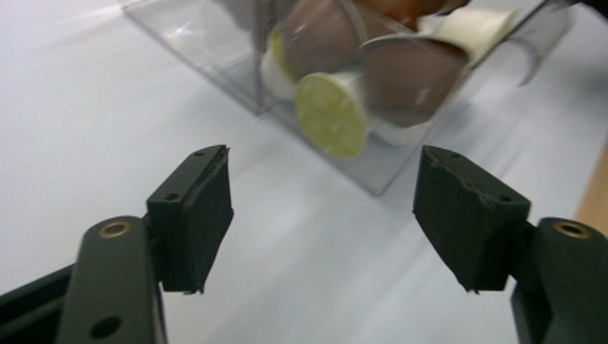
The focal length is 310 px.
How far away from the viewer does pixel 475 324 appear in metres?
0.15

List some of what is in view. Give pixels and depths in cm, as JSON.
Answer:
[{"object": "lime-lidded capsule", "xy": [330, 113], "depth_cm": 17.3}]

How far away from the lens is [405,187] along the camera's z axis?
198 millimetres

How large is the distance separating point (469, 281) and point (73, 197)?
196 millimetres

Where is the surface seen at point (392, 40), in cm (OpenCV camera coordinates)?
(4.0, -5.8, 13.7)

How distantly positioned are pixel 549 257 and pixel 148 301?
7.6 centimetres

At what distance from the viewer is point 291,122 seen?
0.22m

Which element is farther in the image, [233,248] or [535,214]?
[535,214]

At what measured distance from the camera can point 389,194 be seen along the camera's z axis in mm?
194

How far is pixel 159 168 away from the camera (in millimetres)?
189

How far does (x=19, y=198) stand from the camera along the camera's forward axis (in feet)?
0.55

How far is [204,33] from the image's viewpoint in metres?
0.27

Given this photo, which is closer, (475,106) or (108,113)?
(108,113)

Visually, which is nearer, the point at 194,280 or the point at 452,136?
the point at 194,280

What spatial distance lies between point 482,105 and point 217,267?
0.24m

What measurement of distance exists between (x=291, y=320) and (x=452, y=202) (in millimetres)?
98

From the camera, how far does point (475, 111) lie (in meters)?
0.25

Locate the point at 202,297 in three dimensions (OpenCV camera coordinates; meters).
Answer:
(-0.048, 0.060, 0.148)
